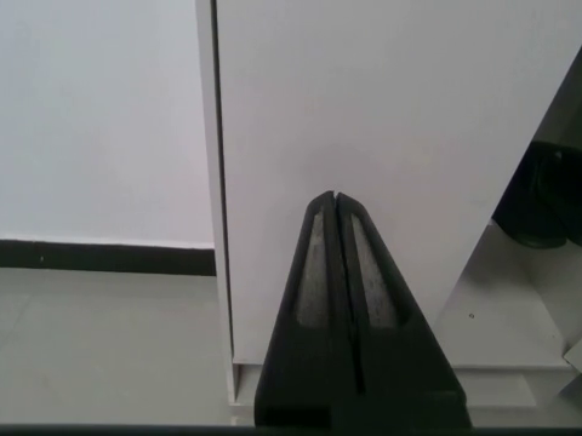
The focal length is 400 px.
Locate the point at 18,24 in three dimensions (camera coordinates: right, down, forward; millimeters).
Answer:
(-329, -234, 487)

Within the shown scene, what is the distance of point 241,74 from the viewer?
24.7 centimetres

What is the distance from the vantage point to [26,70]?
1.713 ft

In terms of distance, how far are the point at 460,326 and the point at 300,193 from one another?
39.0 centimetres

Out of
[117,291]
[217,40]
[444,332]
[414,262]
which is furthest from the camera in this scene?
[117,291]

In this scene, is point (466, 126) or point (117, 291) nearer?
point (466, 126)

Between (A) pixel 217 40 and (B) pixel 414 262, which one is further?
(B) pixel 414 262

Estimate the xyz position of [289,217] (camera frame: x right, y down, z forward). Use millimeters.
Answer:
(-2, 0, 325)

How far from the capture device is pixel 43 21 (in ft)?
1.588

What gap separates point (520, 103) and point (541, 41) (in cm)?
4.1

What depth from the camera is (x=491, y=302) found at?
597 millimetres

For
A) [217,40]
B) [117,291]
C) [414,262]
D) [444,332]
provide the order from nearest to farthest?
1. [217,40]
2. [414,262]
3. [444,332]
4. [117,291]

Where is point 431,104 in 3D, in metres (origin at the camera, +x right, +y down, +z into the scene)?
(0.095, -0.077, 0.267)

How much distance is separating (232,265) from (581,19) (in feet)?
1.012

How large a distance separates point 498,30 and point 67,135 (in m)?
0.564

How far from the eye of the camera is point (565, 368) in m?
0.526

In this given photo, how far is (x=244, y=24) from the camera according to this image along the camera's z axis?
229 millimetres

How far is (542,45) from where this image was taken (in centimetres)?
24.3

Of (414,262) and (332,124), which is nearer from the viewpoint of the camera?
(332,124)

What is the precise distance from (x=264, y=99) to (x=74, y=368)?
0.568 m

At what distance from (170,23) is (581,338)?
2.197ft

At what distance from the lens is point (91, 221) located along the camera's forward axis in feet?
2.234

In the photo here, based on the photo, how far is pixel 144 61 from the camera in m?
0.511
